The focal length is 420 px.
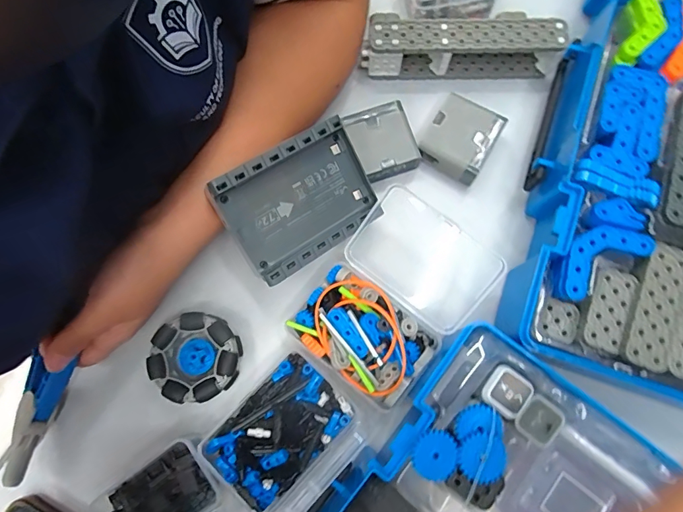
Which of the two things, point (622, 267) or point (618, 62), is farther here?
point (618, 62)

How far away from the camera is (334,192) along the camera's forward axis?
30.0 centimetres

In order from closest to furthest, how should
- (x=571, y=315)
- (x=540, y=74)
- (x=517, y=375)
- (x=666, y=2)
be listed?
(x=517, y=375)
(x=571, y=315)
(x=666, y=2)
(x=540, y=74)

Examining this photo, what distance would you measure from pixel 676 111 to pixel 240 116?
0.29 m

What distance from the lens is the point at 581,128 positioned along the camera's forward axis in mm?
274

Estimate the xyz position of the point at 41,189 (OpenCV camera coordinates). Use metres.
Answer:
(-0.126, -0.028, 0.177)

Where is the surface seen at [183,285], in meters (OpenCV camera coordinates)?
(-0.122, 0.023, 0.321)

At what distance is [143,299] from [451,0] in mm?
327

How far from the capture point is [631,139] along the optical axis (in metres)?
0.27

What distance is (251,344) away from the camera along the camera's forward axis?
314 mm

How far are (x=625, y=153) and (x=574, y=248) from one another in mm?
75

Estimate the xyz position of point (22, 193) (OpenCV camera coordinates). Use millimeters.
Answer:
(-131, -25, 173)

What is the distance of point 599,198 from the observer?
26.4cm

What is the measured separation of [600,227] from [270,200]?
0.694ft

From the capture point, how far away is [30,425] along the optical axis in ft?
0.89

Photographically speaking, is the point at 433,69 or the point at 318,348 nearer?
the point at 318,348

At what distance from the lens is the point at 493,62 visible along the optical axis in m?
0.35

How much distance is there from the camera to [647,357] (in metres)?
0.24

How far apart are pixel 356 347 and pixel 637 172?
214mm

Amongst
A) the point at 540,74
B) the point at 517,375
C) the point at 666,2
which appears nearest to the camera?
the point at 517,375

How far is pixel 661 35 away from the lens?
285mm
